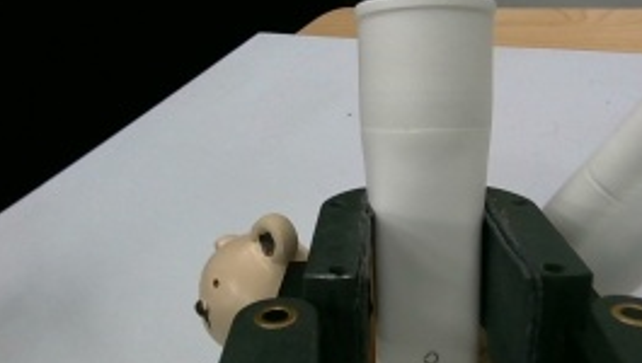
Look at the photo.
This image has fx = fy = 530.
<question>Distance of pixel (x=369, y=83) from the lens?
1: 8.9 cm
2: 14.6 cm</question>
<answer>1</answer>
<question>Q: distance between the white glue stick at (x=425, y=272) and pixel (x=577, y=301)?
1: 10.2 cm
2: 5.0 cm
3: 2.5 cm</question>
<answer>3</answer>
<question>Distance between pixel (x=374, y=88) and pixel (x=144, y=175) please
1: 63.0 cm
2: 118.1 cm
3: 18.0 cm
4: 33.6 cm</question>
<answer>4</answer>
